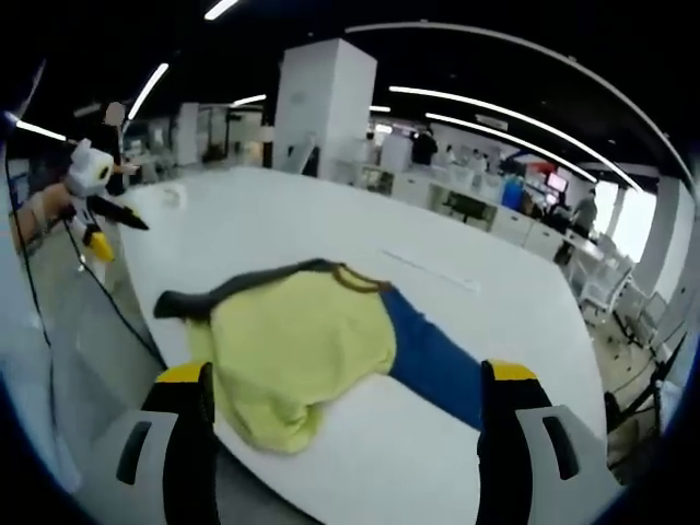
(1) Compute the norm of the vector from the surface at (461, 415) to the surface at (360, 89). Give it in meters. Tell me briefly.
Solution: Just about 3.70 m.
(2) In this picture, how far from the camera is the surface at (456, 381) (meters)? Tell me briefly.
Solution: Approximately 0.30 m.
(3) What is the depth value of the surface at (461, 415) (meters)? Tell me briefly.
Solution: That's 0.24 m.
